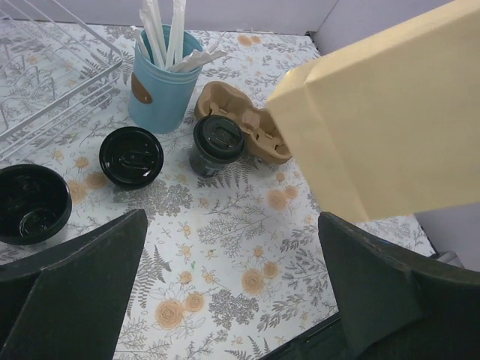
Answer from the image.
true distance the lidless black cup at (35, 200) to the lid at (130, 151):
14 centimetres
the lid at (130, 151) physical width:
9 centimetres
